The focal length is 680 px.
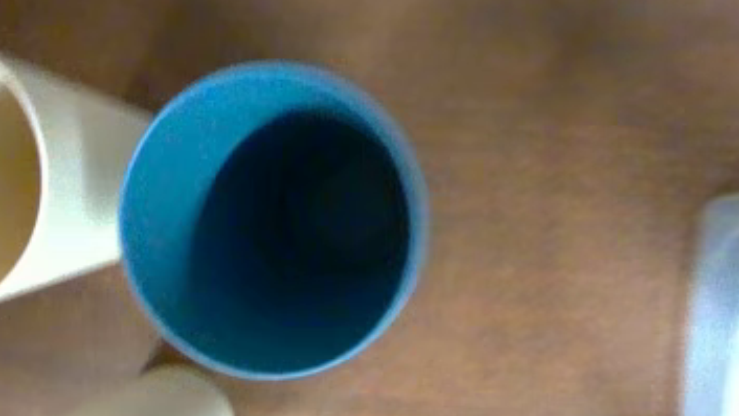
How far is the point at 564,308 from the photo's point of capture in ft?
1.151

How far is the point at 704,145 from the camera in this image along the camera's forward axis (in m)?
0.341

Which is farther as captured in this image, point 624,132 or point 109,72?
point 109,72

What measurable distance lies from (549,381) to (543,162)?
0.114 m

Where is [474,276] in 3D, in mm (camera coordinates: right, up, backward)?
(54, -36, -356)

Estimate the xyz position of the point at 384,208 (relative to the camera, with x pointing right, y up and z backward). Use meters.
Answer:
(0.007, 0.000, -0.355)

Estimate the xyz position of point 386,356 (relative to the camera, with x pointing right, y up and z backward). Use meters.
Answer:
(0.009, -0.080, -0.364)

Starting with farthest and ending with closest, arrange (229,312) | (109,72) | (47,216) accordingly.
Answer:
(109,72) > (229,312) > (47,216)

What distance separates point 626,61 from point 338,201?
16.1 cm

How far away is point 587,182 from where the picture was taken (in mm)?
348

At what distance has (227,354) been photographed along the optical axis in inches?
8.23

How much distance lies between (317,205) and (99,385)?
6.60 inches

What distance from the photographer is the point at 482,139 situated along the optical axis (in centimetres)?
35.4

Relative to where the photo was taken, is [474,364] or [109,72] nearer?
[474,364]

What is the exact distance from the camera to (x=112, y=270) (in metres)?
0.383

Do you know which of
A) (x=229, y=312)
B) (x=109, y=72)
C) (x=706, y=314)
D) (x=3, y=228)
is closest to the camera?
(x=229, y=312)

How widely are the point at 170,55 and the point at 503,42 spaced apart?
0.588 feet

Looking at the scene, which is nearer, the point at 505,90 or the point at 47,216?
the point at 47,216

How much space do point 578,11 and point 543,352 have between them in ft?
0.572

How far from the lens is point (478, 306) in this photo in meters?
0.357

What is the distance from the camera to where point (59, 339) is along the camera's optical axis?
388mm

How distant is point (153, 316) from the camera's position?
204mm

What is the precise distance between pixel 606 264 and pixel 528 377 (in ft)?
0.232
